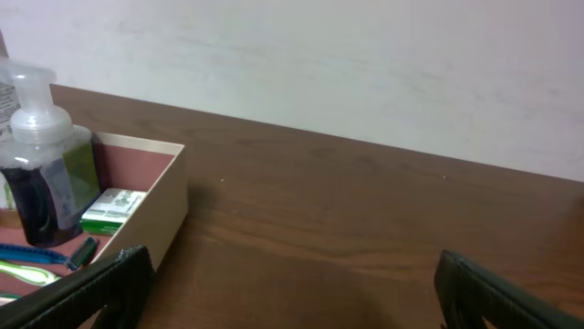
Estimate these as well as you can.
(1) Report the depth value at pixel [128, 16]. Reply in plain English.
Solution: Maybe 55.4 centimeters.
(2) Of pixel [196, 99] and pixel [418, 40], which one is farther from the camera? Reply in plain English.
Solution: That's pixel [196, 99].
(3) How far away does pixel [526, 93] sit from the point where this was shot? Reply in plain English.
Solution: The camera is 51.5 centimeters from pixel [526, 93].
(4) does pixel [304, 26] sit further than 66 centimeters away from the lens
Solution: No
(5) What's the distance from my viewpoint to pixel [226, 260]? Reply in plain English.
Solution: Its depth is about 30.7 centimeters.
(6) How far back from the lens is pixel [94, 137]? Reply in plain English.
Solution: It's 31.5 centimeters away.
